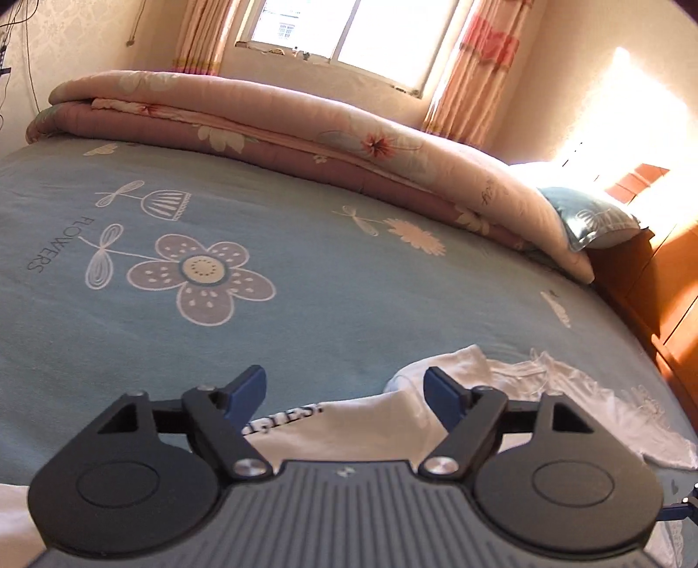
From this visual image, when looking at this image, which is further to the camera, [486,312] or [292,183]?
[292,183]

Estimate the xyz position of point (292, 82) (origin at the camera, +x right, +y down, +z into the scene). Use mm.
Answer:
(-371, -1475, 1894)

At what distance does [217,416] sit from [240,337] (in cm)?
23.5

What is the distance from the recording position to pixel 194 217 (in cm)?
45.0

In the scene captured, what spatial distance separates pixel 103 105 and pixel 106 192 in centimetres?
46.3

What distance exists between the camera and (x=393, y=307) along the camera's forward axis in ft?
1.434

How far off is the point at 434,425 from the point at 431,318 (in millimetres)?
208

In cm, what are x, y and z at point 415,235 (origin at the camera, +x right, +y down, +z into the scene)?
(15.3, -12.9, 69.2)

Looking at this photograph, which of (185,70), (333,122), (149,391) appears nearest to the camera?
(149,391)

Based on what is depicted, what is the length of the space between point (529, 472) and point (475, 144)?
245.1 cm

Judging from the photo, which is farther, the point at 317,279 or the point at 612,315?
the point at 612,315

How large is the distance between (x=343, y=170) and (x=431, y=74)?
1.887 meters

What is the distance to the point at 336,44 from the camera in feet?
5.981

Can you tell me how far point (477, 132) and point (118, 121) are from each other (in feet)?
7.178

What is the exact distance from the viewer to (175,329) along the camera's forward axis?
0.920ft

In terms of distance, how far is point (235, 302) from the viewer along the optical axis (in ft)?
1.123

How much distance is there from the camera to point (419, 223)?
78.9 centimetres

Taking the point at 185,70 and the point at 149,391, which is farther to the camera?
the point at 185,70

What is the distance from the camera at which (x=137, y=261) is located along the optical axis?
33.3 centimetres

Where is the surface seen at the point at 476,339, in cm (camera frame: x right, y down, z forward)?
(19.1, 6.5, 44.6)

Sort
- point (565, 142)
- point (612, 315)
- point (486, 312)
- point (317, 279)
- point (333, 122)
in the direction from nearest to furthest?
point (317, 279), point (486, 312), point (333, 122), point (612, 315), point (565, 142)

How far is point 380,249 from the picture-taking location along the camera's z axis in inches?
22.51

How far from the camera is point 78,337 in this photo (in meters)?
0.221
